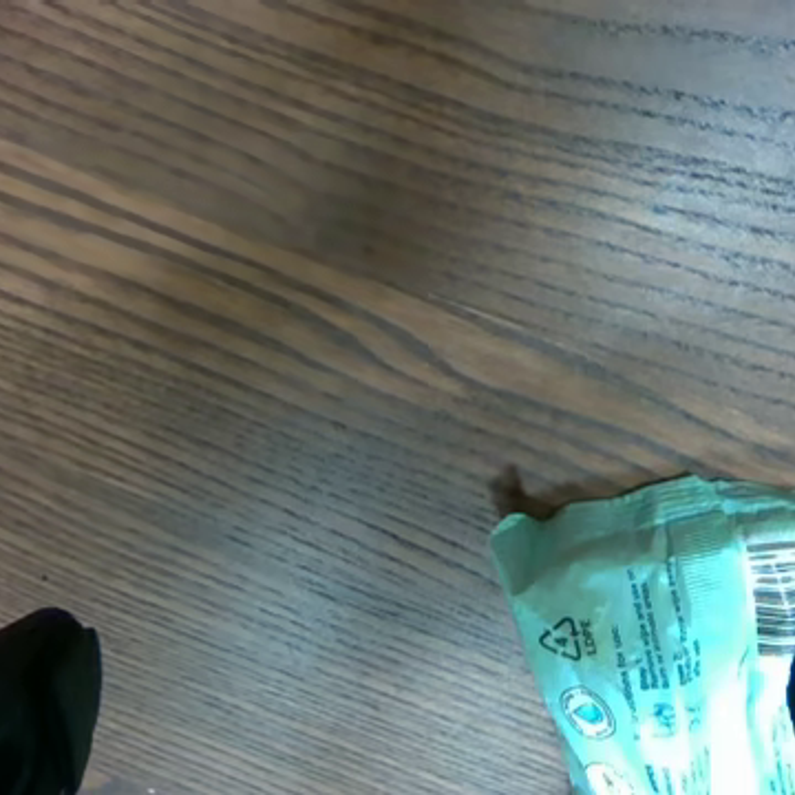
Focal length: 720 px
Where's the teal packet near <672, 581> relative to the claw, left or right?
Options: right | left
right
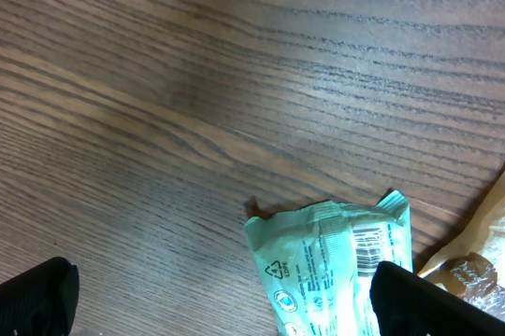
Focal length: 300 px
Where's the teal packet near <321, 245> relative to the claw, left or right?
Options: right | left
right
